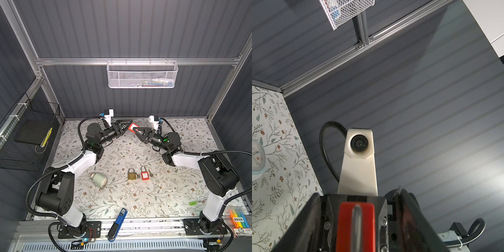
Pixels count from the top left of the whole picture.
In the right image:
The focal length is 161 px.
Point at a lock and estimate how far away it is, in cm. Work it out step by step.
Pixel: (344, 226)
Edges: (337, 226), (375, 226)
Size in pixels = 375 - 337 = 38 px
Physical size ~ 2.1 cm
Depth = focal length * physical size / size in pixels = 161 * 2.1 / 38 = 8.9 cm
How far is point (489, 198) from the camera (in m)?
0.662
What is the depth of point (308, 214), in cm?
7.5
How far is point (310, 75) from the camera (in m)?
0.788
